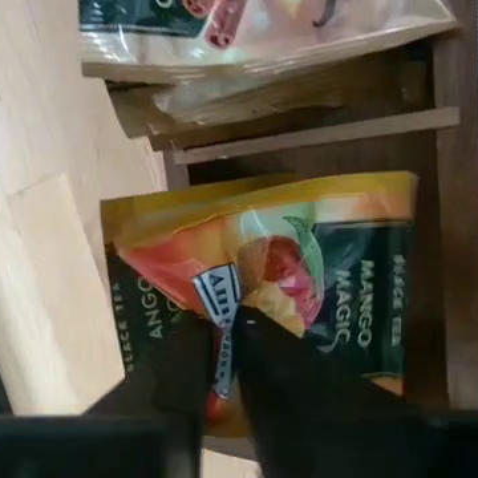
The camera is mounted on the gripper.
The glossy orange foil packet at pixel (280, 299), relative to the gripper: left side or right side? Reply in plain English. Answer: I'd say right.
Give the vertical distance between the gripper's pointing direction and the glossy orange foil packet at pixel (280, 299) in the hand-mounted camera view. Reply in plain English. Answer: That's 0.8cm up, gripper frame.
